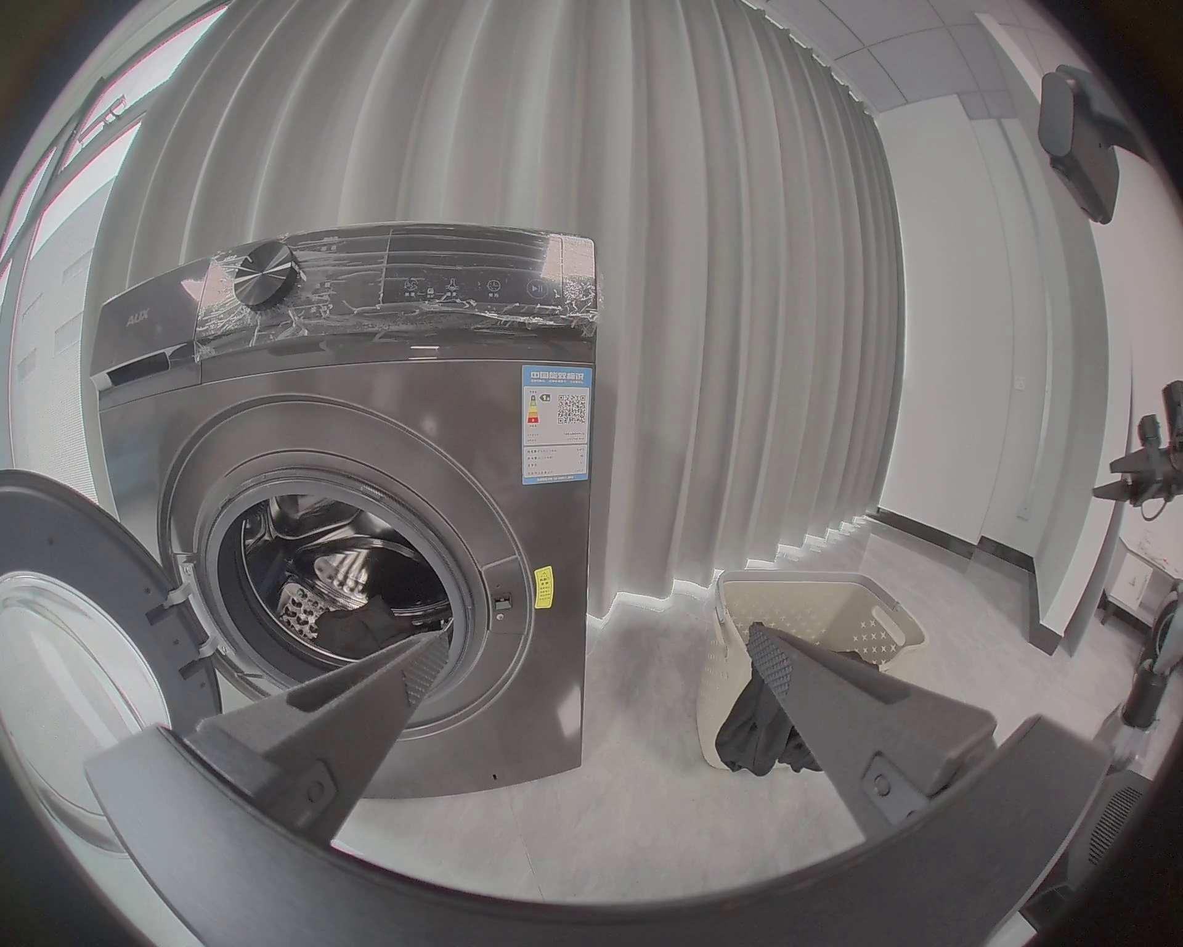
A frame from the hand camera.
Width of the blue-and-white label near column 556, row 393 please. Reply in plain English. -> Close to 65 millimetres.
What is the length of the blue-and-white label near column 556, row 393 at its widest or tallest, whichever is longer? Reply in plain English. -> Best guess, 110 millimetres.
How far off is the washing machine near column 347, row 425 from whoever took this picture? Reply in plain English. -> It's 233 millimetres away.
